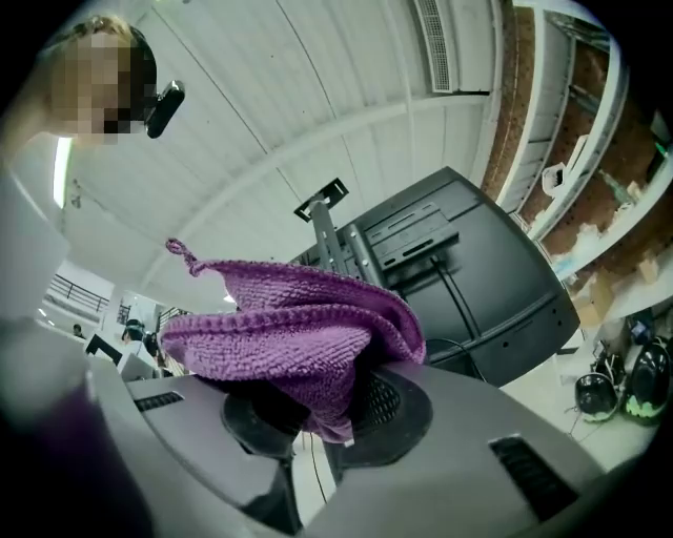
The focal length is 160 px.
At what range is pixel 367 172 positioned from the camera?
5.440 feet

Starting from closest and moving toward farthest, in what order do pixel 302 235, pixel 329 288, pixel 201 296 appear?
pixel 329 288, pixel 302 235, pixel 201 296

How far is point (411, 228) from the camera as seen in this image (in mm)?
371

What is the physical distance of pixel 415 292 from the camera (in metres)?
0.39

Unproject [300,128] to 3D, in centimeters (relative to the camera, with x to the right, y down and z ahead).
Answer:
(-29.9, -128.4, 113.1)

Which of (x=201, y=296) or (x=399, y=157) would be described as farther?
(x=201, y=296)

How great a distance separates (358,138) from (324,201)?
1.29m

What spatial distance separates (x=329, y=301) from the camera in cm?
7.8

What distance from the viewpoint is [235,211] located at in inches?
64.77

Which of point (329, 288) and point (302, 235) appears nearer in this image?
point (329, 288)

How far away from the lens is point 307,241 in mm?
2396

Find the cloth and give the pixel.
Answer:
[289, 326]

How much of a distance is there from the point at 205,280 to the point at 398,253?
3152 mm

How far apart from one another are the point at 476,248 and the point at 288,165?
66.33 inches

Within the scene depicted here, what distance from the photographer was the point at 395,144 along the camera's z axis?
1.40m

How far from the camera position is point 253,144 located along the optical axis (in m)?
1.14

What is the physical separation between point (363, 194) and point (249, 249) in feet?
5.91

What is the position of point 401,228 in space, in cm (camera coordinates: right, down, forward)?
(17.7, -11.0, 38.8)
